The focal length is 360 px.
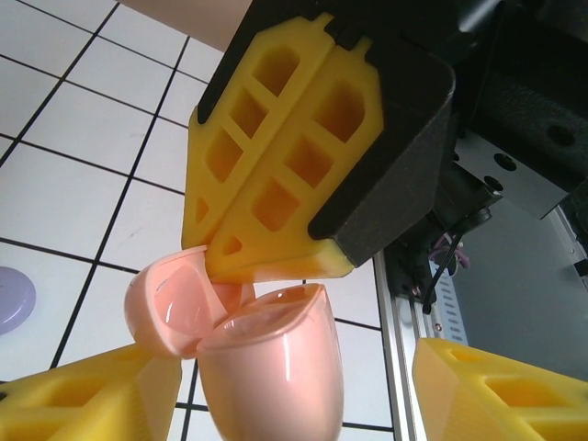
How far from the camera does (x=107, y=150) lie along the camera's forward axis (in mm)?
369

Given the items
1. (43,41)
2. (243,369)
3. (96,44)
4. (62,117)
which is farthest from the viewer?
(96,44)

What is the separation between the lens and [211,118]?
90mm

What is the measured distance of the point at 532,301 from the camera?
576 mm

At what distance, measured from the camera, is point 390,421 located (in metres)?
0.354

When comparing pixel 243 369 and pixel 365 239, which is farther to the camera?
pixel 365 239

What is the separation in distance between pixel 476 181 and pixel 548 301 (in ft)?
1.176

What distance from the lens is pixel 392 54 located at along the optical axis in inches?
2.66

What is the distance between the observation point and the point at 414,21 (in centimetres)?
6.6

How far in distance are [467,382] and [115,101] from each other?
445mm

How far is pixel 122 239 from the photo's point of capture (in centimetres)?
32.7

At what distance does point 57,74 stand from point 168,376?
0.428m

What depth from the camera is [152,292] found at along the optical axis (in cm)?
6.9

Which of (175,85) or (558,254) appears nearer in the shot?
(175,85)

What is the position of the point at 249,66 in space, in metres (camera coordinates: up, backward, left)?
(0.036, -0.084, 0.010)

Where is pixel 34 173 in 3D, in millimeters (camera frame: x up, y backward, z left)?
(44, -321, 230)

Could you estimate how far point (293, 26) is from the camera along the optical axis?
0.079 meters

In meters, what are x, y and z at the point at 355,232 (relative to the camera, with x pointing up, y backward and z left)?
(-0.002, -0.078, -0.014)

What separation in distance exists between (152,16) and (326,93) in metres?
0.571

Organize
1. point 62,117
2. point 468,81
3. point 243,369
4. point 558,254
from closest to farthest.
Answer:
point 243,369 → point 468,81 → point 62,117 → point 558,254

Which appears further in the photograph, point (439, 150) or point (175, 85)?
point (175, 85)

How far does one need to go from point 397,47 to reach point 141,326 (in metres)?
0.071

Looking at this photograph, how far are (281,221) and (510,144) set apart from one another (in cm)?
6.4
